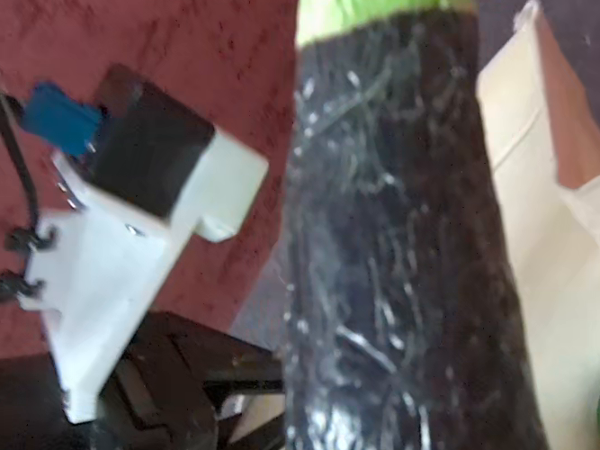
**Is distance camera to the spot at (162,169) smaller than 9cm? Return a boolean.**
False

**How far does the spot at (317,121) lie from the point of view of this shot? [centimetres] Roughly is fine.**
7cm

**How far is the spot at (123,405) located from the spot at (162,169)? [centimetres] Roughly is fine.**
7cm

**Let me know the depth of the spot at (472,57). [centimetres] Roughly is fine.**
7cm

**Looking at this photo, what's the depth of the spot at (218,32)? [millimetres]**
650mm

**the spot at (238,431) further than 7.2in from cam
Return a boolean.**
True

